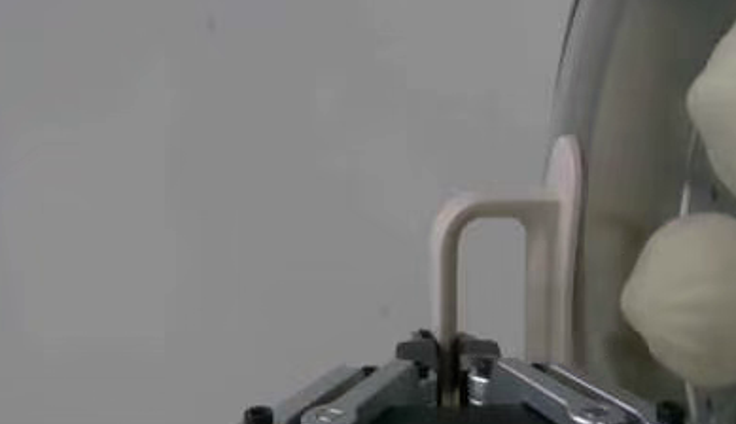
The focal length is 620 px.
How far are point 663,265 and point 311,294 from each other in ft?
0.97

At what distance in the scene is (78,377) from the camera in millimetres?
523

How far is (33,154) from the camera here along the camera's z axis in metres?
0.50

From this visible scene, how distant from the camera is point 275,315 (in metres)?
0.51

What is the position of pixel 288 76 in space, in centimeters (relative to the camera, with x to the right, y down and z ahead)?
(-6.0, -10.4, 48.3)

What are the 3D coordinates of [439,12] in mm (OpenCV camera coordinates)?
(55, -153, 470)

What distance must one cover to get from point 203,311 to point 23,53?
0.795 feet

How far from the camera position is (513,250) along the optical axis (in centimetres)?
48.7

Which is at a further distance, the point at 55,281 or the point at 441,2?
the point at 55,281

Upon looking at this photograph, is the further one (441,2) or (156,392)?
(156,392)

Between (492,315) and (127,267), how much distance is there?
293 millimetres

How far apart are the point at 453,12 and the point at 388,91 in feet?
0.26

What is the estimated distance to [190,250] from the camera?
50.4 centimetres

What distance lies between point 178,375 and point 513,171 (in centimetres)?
31.6

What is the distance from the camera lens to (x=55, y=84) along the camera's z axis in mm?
495

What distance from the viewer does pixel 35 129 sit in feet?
1.64

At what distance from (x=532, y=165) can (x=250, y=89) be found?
226 millimetres

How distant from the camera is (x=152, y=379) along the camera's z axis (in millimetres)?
519

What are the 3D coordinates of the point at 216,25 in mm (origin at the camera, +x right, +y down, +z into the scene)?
(-115, -143, 482)

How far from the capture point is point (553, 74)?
18.47 inches
